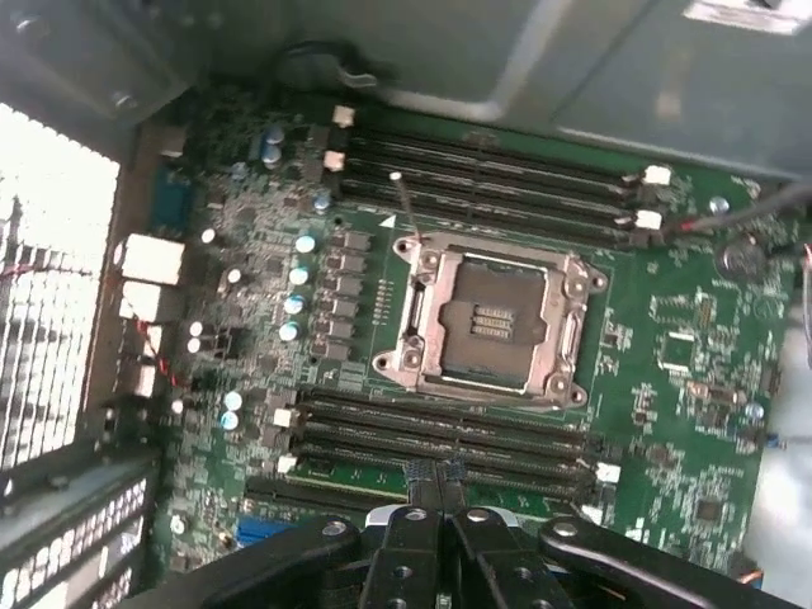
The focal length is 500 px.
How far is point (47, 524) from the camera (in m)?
0.160
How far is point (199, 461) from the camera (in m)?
0.238
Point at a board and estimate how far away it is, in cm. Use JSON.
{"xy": [678, 368], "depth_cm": 24.1}
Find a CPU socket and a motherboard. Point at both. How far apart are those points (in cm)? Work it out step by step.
CPU socket: at (491, 322), depth: about 23.7 cm
Motherboard: at (415, 286), depth: about 23.5 cm
Difference in the image plane: about 4.0 cm
Depth difference = 23.7 - 23.5 = 0.2 cm
Distance = sqrt(difference in the image plane^2 + depth difference^2) = sqrt(4.0^2 + 0.2^2) = 4.0 cm
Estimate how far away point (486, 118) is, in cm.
23.5
